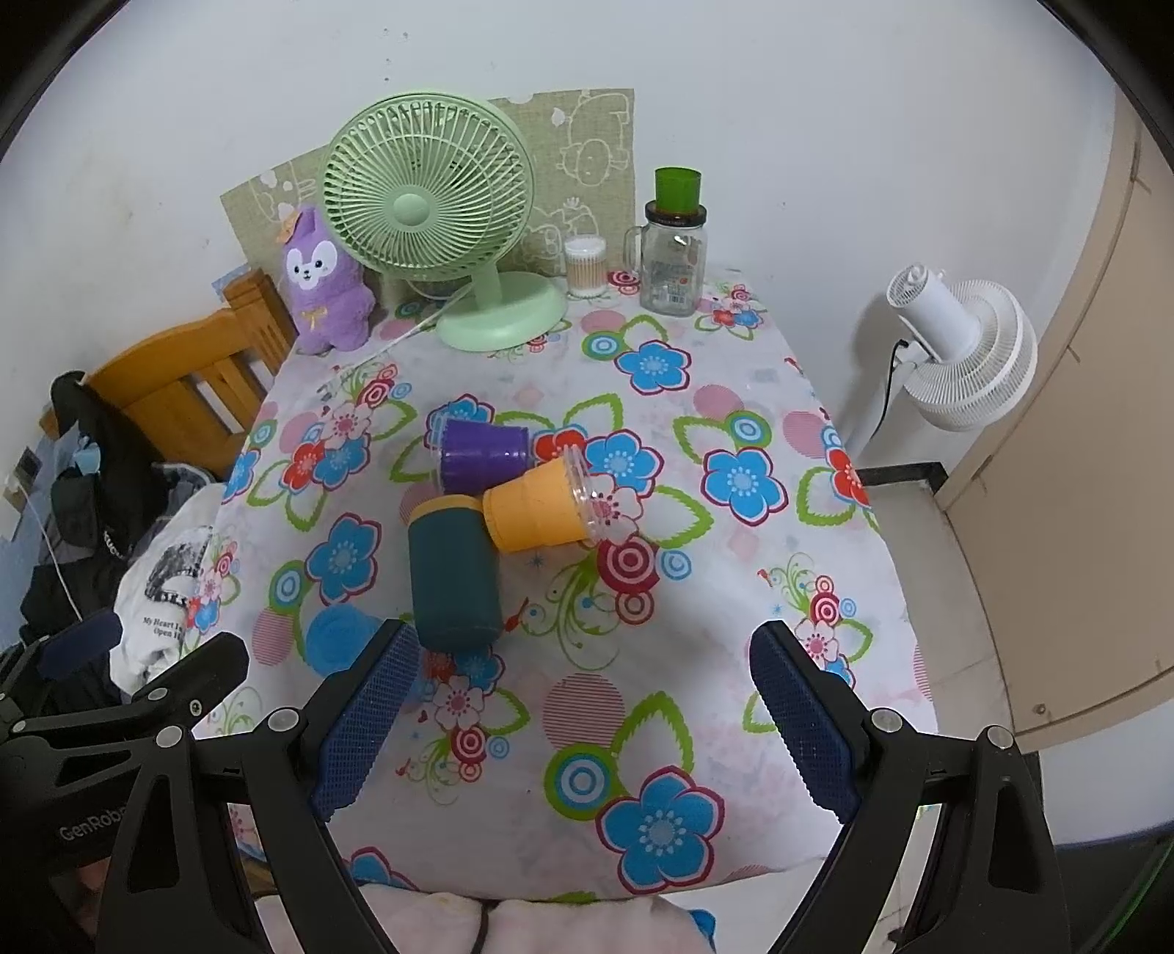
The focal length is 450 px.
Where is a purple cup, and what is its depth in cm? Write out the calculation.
Location: (478, 455)
Edges: (436, 454), (529, 461)
Span in pixels = √((529 − 436)² + (461 − 454)²) = 93 px
Actual span ≈ 7.7 cm
Distance = focal length × actual span / span in pixels = 450 × 7.7 / 93 = 37.3 cm
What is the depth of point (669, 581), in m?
0.348
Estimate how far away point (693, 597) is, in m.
0.339
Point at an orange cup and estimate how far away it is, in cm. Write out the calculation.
Location: (544, 508)
Edges: (483, 510), (589, 490)
Span in pixels = √((589 − 483)² + (510 − 490)²) = 108 px
Actual span ≈ 8.2 cm
Distance = focal length × actual span / span in pixels = 450 × 8.2 / 108 = 34.2 cm
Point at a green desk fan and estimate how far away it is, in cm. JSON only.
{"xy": [430, 177], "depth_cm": 30.0}
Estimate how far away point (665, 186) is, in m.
0.408
